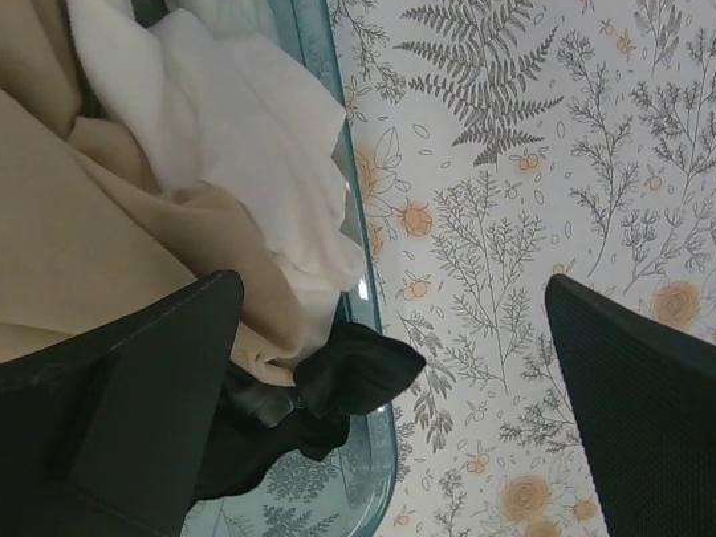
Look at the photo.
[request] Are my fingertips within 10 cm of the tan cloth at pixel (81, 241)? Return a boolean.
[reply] true
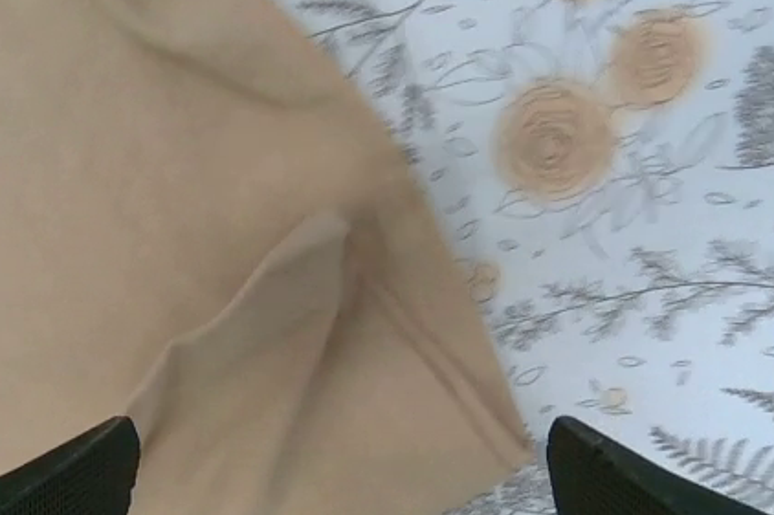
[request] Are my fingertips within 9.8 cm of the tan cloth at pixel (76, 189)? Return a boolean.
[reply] false
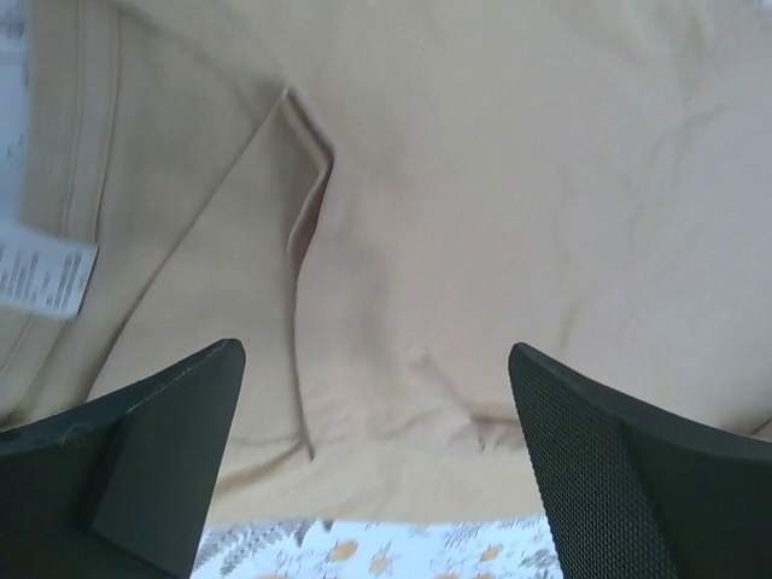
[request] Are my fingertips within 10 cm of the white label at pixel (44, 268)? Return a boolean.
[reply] false
